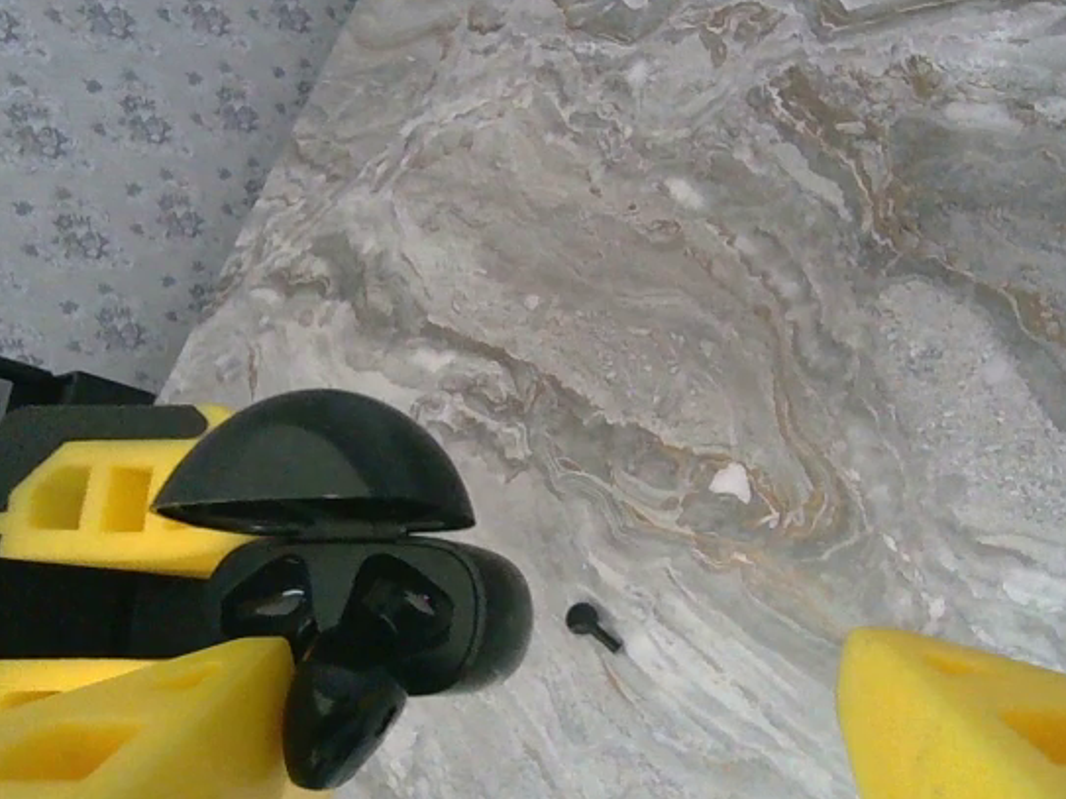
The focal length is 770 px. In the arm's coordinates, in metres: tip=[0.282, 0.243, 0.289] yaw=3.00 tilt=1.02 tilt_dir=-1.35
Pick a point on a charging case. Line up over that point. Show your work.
Charging case: at (460, 615)
Spot straight below the gripper: (915, 733)
Gap right in the image ≈ -0.012 m
Gap up in the image ≈ 0.007 m
Image right, in the arm's axes = (cos(yaw), sin(yaw)) = (cos(3.00), sin(3.00)) = (-0.990, 0.141)
Image up, in the arm's axes = (-sin(yaw), cos(yaw)) = (-0.141, -0.990)
Move = gap right × image right + gap up × image up = -0.012 × (-0.990, 0.141) + 0.007 × (-0.141, -0.990) = (0.011, -0.009) m
New position = tip + move = (0.282, 0.243) + (0.011, -0.009) = (0.293, 0.234) m
Length of the move = √(0.011² + (-0.009)²) = 0.014 m
Lined up before moving (within 0.02 m)? 0.014 < 0.02, so yes
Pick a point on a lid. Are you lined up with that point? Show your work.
Lid: at (315, 468)
Spot straight below the gripper: (915, 733)
Gap right in the image ≈ -0.019 m
Gap up in the image ≈ 0.022 m
Image right, in the arm's axes = (cos(yaw), sin(yaw)) = (cos(3.00), sin(3.00)) = (-0.990, 0.141)
Image up, in the arm's axes = (-sin(yaw), cos(yaw)) = (-0.141, -0.990)
Move = gap right × image right + gap up × image up = -0.019 × (-0.990, 0.141) + 0.022 × (-0.141, -0.990) = (0.016, -0.024) m
New position = tip + move = (0.282, 0.243) + (0.016, -0.024) = (0.298, 0.219) m
Length of the move = √(0.016² + (-0.024)²) = 0.029 m
Lined up (within 0.02 m)? 0.029 ≥ 0.02, so no
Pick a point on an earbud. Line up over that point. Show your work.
Earbud: at (342, 693)
Spot straight below the gripper: (915, 733)
Gap right in the image ≈ -0.021 m
Gap up in the image ≈ -0.002 m
Image right, in the arm's axes = (cos(yaw), sin(yaw)) = (cos(3.00), sin(3.00)) = (-0.990, 0.141)
Image up, in the arm's axes = (-sin(yaw), cos(yaw)) = (-0.141, -0.990)
Move = gap right × image right + gap up × image up = -0.021 × (-0.990, 0.141) + (-0.002) × (-0.141, -0.990) = (0.021, -0.001) m
New position = tip + move = (0.282, 0.243) + (0.021, -0.001) = (0.303, 0.242) m
Length of the move = √(0.021² + (-0.001)²) = 0.021 m
Lined up before moving (within 0.02 m)? 0.021 ≥ 0.02, so no
